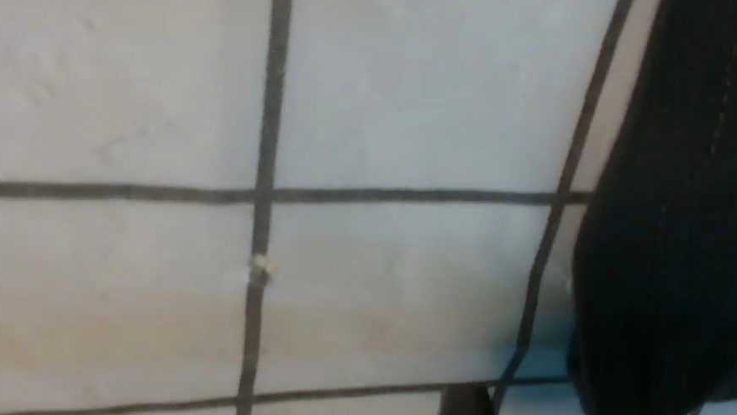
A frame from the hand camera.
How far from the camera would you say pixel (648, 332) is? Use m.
0.150m.

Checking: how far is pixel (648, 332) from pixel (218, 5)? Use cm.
10.4cm.

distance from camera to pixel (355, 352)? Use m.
0.133m.

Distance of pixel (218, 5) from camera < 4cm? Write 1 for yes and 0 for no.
0

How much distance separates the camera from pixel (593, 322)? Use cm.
14.5cm.

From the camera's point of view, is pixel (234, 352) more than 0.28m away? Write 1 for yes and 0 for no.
0

